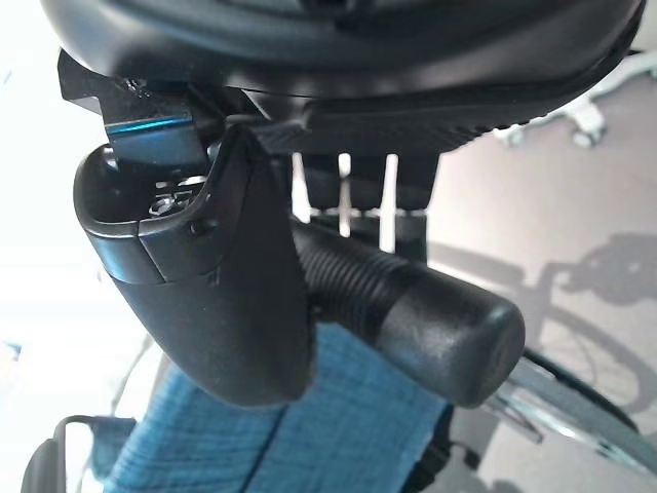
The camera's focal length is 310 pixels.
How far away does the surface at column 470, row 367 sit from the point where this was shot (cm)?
approx. 7.6 centimetres
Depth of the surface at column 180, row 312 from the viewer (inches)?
approx. 2.5 inches
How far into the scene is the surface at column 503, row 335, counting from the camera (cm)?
approx. 7.8 centimetres
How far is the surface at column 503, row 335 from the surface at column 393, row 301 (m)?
approx. 0.028 metres
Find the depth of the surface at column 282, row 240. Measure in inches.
approx. 2.9 inches
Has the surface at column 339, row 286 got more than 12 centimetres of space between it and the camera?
no
